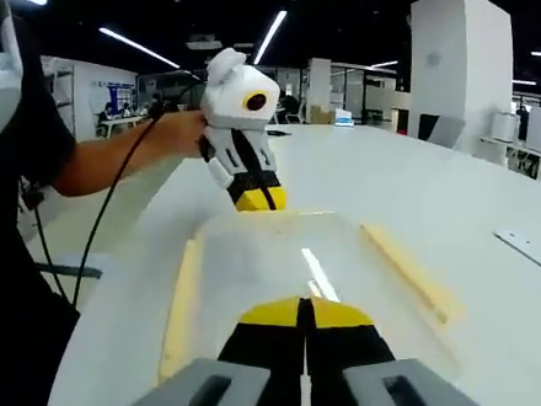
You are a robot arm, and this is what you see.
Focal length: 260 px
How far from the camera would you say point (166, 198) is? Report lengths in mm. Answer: Around 506 millimeters.
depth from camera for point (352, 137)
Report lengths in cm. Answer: 128.0 centimeters.
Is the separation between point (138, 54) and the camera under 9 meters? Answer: yes
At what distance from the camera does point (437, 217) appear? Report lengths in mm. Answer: 392 millimeters or so.
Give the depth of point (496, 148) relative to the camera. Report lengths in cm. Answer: Roughly 219.5 centimeters.
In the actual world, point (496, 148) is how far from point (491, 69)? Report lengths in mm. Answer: Roughly 993 millimeters.
